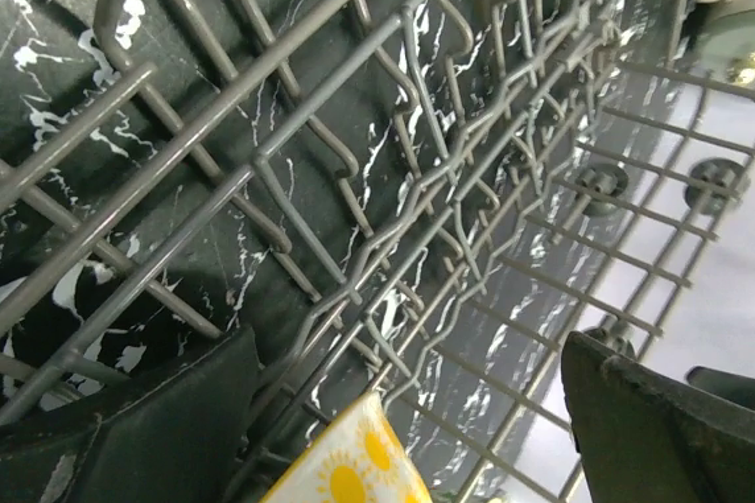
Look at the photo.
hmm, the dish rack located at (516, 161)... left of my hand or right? With the gripper as reference, the dish rack located at (516, 161) sits to the right.
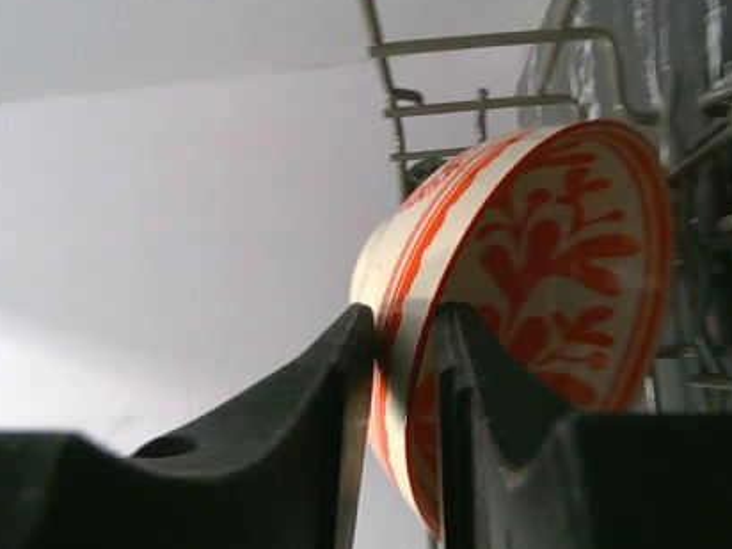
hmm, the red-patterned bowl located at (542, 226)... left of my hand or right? With the gripper as reference, the red-patterned bowl located at (542, 226) sits to the right.
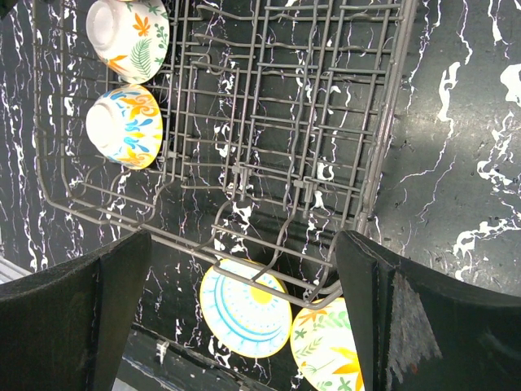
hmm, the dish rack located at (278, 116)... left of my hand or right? With the gripper as reference, the dish rack located at (278, 116) sits to the right.
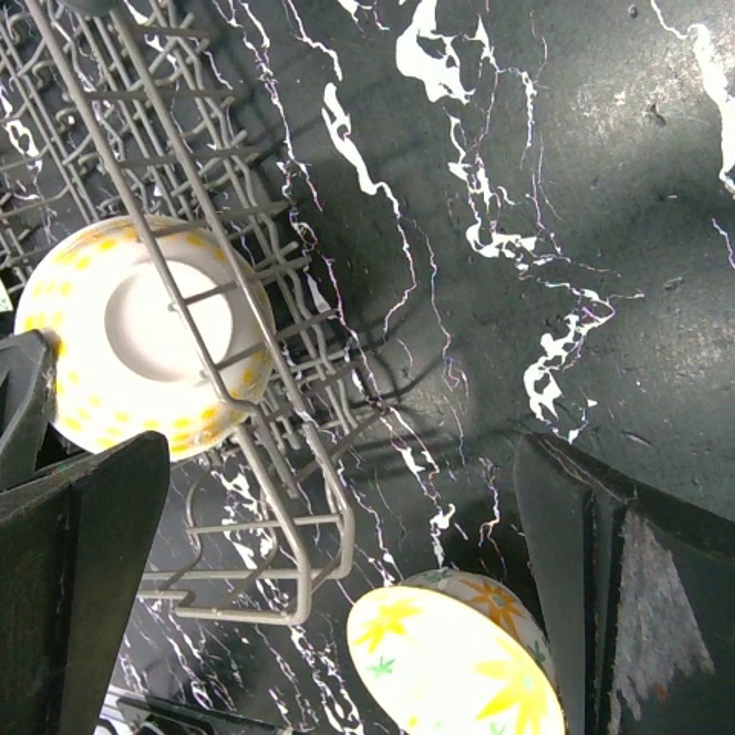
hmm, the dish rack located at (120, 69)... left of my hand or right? With the gripper as reference, the dish rack located at (120, 69) sits to the left.
